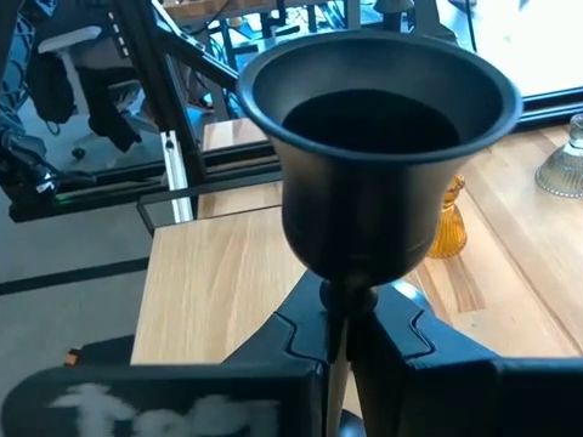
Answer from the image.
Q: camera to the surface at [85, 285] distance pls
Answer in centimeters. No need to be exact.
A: Roughly 157cm.
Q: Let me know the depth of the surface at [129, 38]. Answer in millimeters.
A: Roughly 436mm.
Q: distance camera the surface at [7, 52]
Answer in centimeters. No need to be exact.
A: Roughly 54cm.
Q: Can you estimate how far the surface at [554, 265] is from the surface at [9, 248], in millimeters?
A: Roughly 2053mm.
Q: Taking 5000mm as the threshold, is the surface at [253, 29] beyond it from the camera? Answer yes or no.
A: No.
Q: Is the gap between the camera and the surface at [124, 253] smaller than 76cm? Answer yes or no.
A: No.
